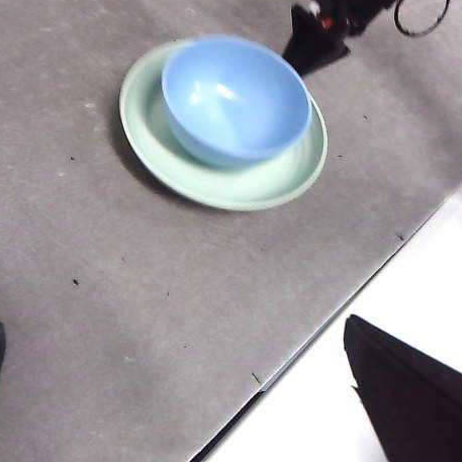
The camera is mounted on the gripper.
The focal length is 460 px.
Is the green plate located at (246, 187) leftwards compared to the claw? Return JSON.
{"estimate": false}
Report the horizontal and vertical correction that brings the gripper in line with the blue bowl located at (235, 97). Use millimetres. A rough figure will do. Return JSON. Positive means left and up.
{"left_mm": -59, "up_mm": 23}
What's the forward offset of the blue bowl located at (235, 97) from the fingertips along the tool axis (millimetres)? A rough figure will do. Return JSON.
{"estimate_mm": 385}
